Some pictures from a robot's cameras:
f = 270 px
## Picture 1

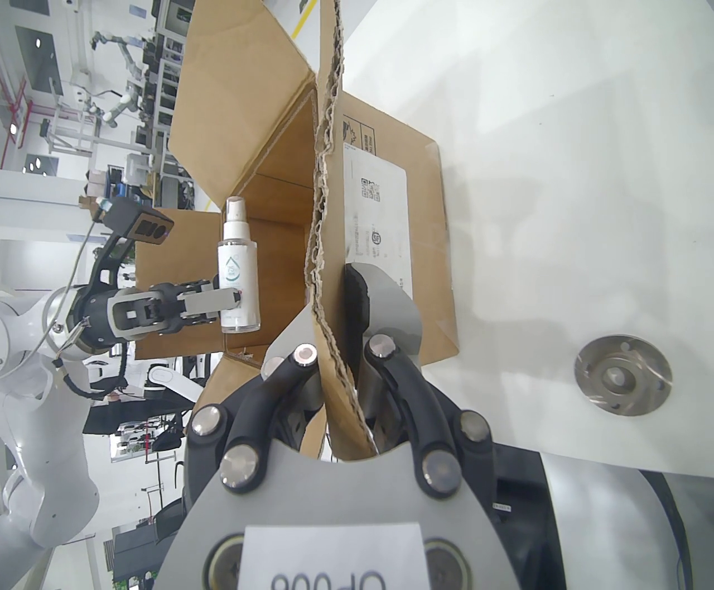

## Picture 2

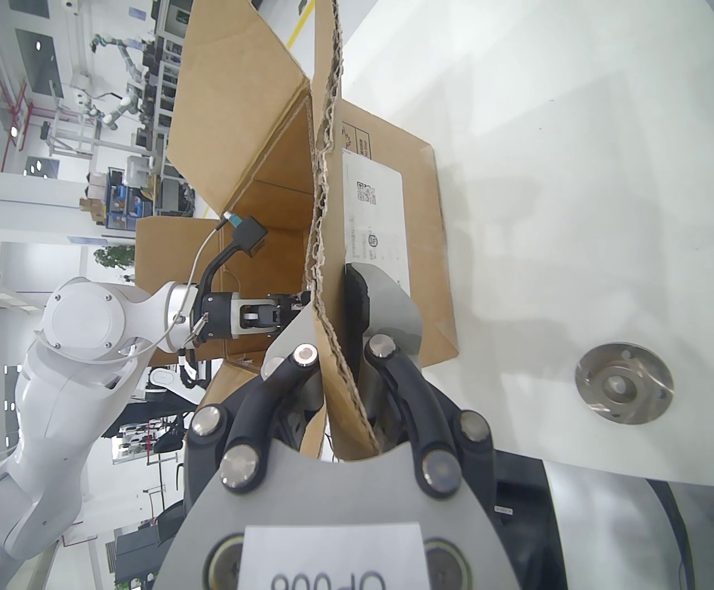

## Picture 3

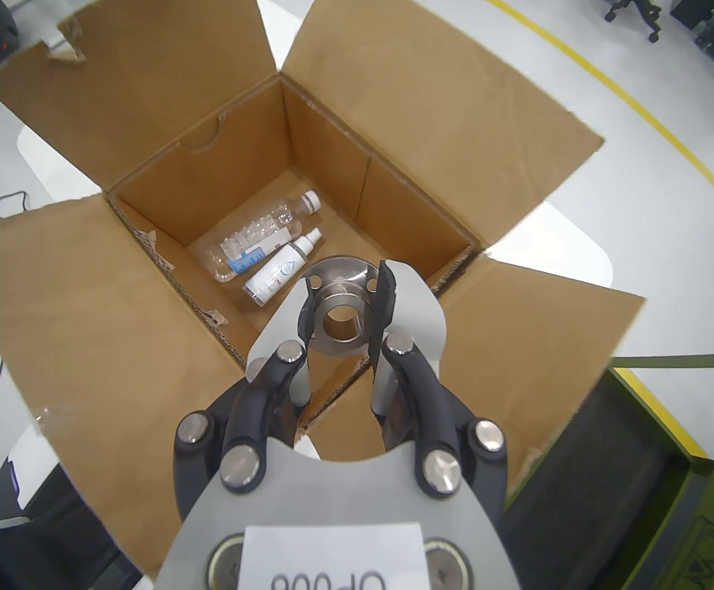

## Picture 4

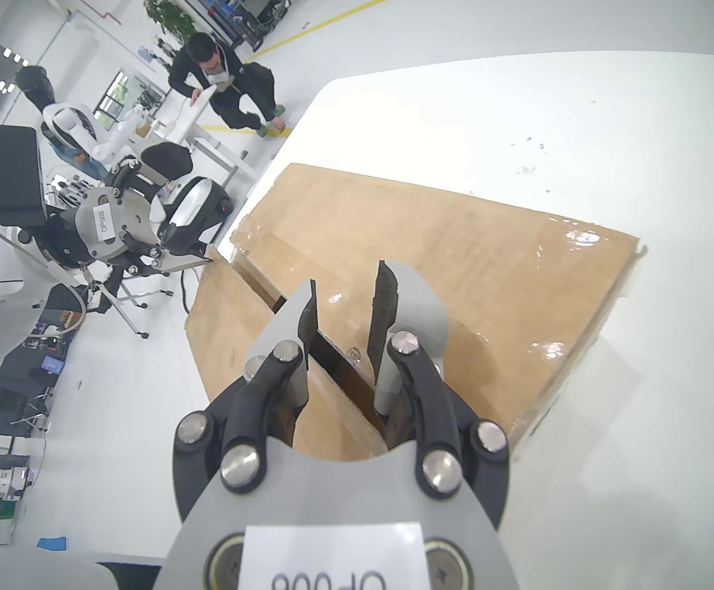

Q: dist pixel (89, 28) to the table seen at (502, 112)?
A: Around 6.832 m.
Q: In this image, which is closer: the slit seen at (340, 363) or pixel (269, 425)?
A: Pixel (269, 425).
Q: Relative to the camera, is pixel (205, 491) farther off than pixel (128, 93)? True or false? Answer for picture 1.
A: False.
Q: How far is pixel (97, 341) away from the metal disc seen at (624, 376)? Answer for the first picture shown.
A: Around 0.444 m.
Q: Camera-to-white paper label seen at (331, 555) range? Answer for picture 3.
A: Around 0.043 m.
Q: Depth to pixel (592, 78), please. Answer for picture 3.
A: Around 1.365 m.
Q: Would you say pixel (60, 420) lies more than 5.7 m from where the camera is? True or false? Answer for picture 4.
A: False.
